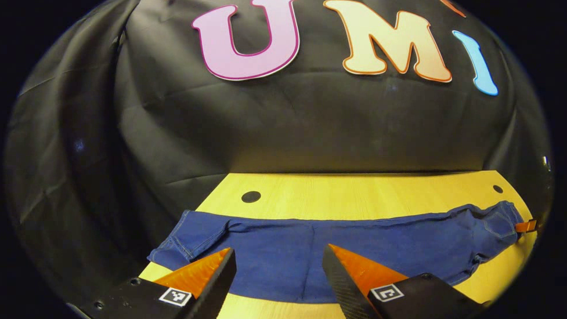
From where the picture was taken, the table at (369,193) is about 0.431m away.
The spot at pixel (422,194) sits 0.389m from the camera.
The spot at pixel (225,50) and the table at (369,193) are 0.573m apart.
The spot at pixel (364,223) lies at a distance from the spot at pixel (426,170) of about 0.333m.
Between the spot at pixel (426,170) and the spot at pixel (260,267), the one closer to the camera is the spot at pixel (260,267).
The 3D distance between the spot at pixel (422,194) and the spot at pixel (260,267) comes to 0.446m.
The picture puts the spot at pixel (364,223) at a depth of 0.338m.
